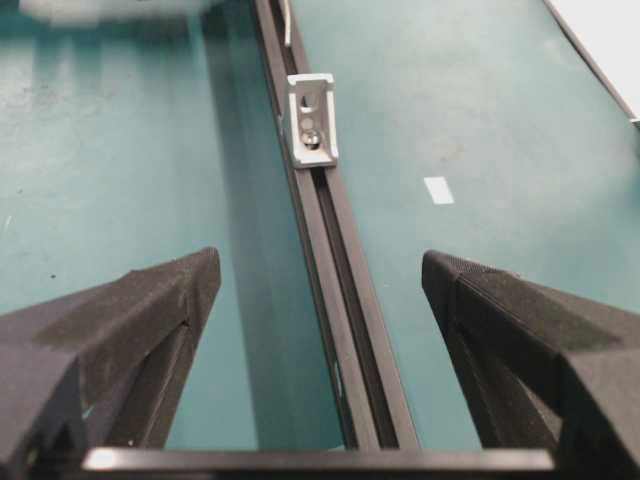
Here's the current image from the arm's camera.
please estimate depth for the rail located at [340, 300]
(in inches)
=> 8.8 in
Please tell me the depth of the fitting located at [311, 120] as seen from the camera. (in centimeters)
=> 27.5 cm
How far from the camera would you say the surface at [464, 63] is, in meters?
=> 0.388 m
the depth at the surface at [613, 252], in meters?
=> 0.301 m
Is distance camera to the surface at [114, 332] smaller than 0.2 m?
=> yes
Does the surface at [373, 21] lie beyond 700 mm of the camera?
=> no
